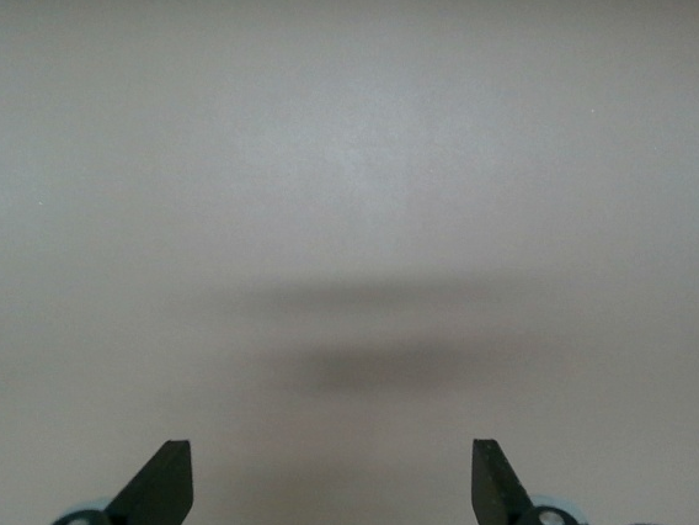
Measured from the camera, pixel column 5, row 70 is 19.3 inches away.
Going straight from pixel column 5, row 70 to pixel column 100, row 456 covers 16.4 inches.
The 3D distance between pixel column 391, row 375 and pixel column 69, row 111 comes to 16.9 inches.
